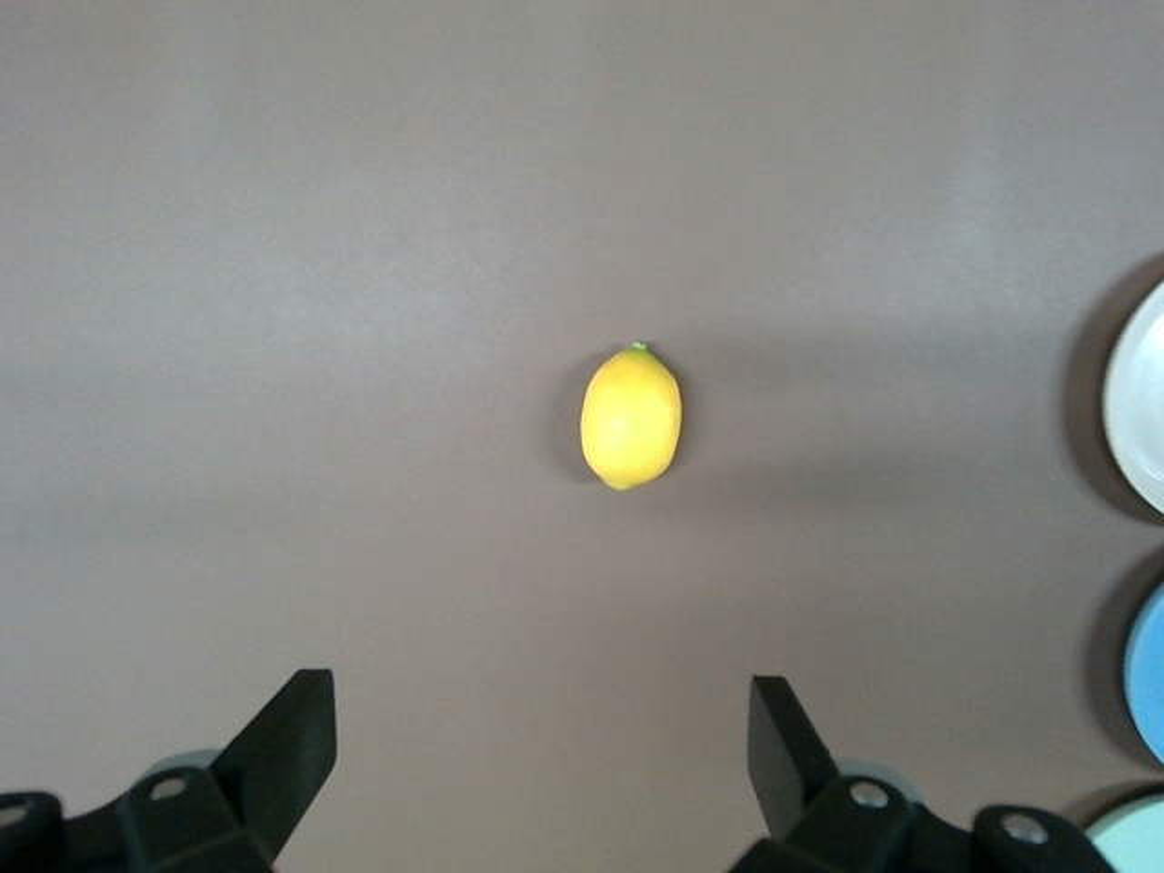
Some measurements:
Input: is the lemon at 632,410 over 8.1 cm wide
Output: No.
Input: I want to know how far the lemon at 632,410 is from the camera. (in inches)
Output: It's 16.9 in away.
